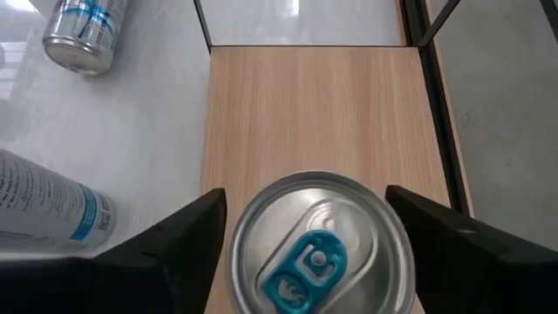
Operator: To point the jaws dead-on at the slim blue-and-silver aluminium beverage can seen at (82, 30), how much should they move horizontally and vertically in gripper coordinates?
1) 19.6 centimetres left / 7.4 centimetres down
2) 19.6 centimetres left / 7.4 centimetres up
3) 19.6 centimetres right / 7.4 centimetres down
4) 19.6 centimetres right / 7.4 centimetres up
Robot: 2
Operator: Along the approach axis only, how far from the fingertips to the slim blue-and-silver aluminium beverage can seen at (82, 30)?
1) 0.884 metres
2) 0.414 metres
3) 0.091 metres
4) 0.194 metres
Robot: 4
